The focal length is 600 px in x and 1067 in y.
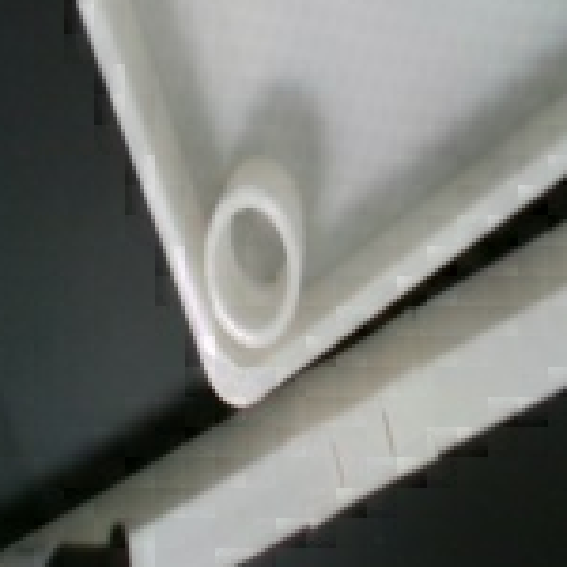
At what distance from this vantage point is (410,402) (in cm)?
21.5

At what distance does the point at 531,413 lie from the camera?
238 mm

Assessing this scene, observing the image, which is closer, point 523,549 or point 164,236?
point 164,236

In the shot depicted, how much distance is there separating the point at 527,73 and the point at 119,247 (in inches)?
6.35

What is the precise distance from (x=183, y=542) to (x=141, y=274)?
0.203 ft

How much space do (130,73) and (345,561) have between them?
14.5cm

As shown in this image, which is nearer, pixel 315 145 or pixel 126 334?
pixel 315 145

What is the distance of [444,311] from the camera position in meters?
0.215

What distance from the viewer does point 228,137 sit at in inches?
9.02

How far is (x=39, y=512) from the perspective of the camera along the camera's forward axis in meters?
0.274

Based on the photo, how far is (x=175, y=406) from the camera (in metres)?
0.256

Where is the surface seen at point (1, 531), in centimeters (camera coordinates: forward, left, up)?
(27.8, 12.3, -6.1)

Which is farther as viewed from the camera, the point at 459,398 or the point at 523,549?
the point at 523,549

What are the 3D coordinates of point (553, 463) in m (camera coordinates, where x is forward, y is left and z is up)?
(0.241, -0.113, -0.042)

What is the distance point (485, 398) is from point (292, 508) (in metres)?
0.076

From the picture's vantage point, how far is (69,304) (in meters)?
0.252

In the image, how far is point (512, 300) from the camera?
0.206 metres

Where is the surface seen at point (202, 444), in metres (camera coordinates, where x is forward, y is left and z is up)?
(0.250, 0.033, -0.037)

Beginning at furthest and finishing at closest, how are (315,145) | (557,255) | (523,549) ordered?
(523,549) → (315,145) → (557,255)

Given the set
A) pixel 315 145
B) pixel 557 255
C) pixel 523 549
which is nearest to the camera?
pixel 557 255

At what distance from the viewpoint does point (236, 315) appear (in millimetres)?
216

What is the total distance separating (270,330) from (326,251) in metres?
0.033

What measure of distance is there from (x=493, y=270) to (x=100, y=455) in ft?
0.553
